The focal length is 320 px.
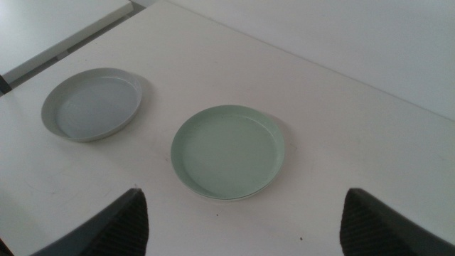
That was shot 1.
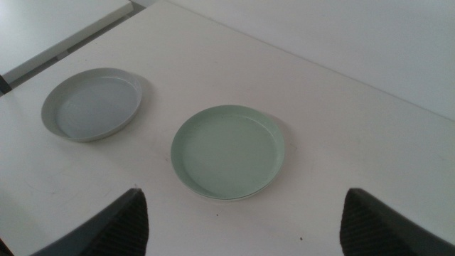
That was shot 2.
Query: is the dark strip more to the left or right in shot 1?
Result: left
